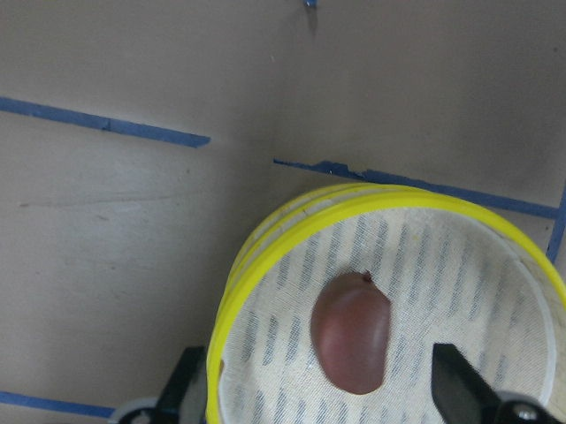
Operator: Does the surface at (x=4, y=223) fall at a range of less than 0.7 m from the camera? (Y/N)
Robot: Y
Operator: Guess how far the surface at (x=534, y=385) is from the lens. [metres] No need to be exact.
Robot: 0.28 m
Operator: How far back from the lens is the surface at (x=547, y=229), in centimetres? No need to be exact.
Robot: 33 cm
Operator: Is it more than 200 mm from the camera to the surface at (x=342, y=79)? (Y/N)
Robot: Y
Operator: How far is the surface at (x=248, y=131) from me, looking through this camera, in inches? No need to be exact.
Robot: 12 in
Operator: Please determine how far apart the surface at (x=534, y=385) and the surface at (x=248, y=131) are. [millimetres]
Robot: 270 mm
